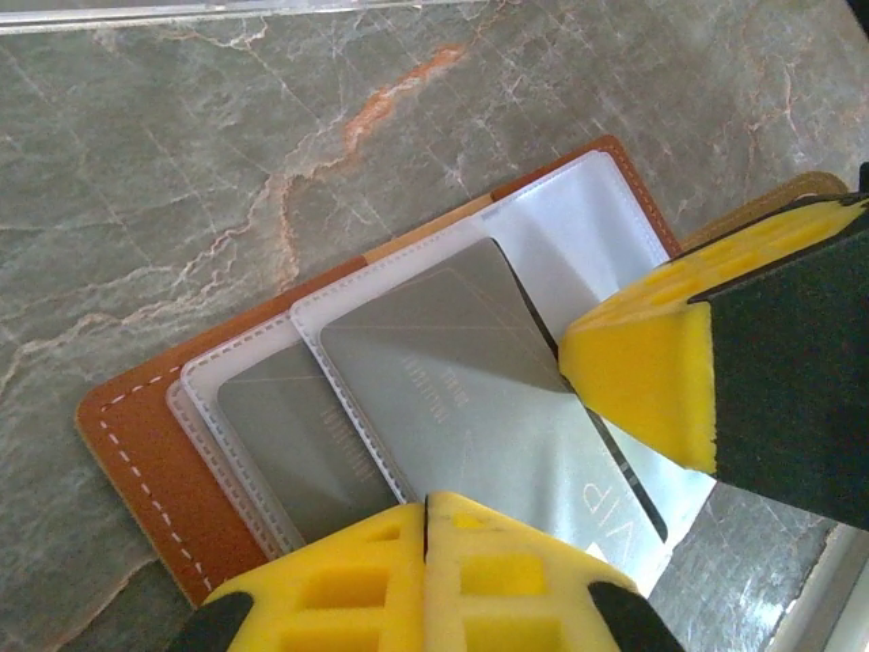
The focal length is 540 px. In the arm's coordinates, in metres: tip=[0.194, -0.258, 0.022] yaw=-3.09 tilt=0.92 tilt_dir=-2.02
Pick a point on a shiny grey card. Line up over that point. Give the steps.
Shiny grey card: at (448, 394)
Where the gripper would land: (397, 523)
Gap right in the image ≈ 0.008 m
Gap up in the image ≈ 0.026 m
Image right, in the arm's axes = (cos(yaw), sin(yaw)) = (cos(-3.09), sin(-3.09)) = (-0.999, -0.052)
Image up, in the arm's axes = (-sin(yaw), cos(yaw)) = (0.052, -0.999)
Move = gap right * image right + gap up * image up = 0.008 * (-0.999, -0.052) + 0.026 * (0.052, -0.999) = (-0.007, -0.026) m
New position = tip + move = (0.194, -0.258) + (-0.007, -0.026) = (0.187, -0.284) m
Distance to move = sqrt((-0.007)^2 + (-0.026)^2) = 0.027 m
Lined up already (within 0.02 m)? 0.027 >= 0.02, so no
